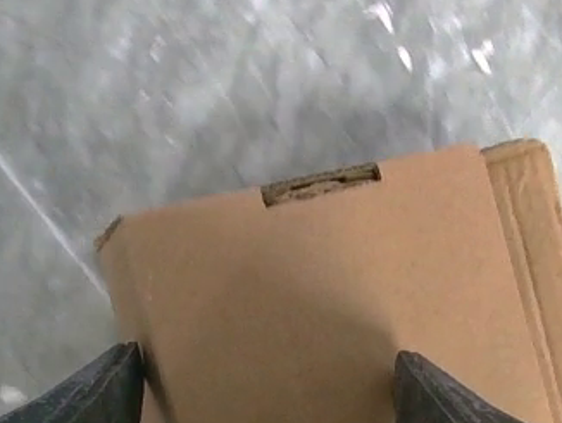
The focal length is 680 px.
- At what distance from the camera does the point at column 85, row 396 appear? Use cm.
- 11.3 cm
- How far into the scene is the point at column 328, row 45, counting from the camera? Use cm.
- 22.2 cm
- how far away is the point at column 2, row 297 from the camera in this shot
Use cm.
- 17.0 cm
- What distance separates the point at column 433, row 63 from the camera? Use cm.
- 23.7 cm
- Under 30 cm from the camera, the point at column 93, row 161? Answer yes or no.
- yes
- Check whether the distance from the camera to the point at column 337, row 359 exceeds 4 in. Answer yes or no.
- yes
